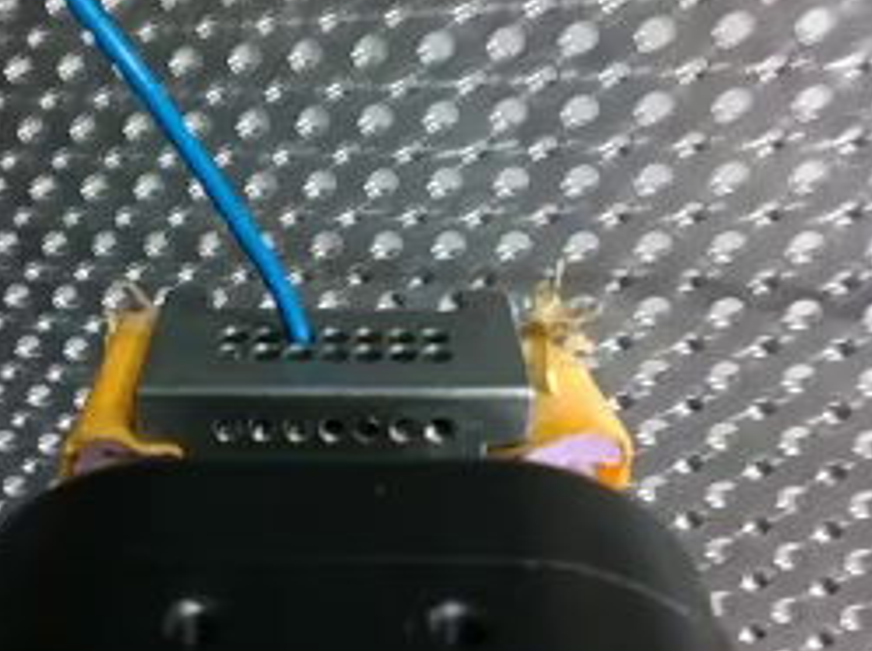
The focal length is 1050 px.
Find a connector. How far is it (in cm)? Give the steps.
Position in the image: (327, 362)
Edge pixels: (141, 374), (527, 374)
Size in the image = 527 - 141 = 386 px
True size: about 4.3 cm
Distance from the camera = focal length * true size / size in the image = 1050 * 4.3 / 386 = 11.7 cm
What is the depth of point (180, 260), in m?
0.356
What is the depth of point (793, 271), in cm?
29.7
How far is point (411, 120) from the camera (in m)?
0.315
